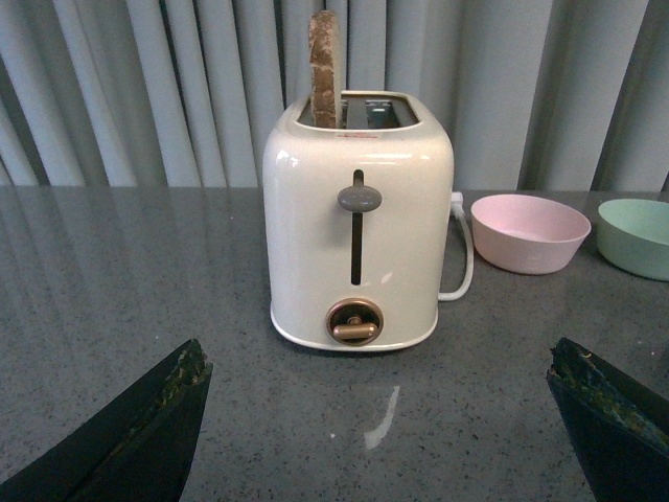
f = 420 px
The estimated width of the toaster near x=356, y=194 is 118 mm.
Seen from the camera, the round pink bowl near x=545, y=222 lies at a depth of 467 mm.
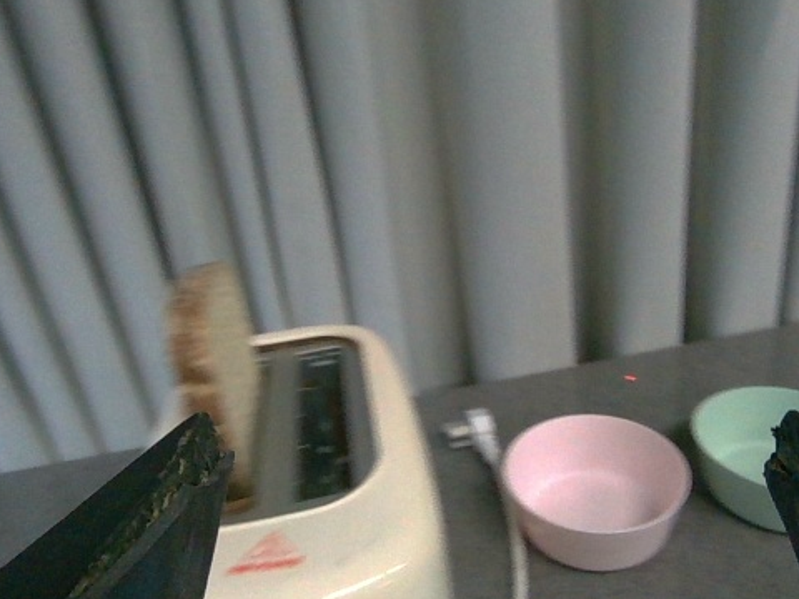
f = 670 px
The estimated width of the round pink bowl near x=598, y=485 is 113 mm.
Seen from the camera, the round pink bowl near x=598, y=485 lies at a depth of 469 mm.
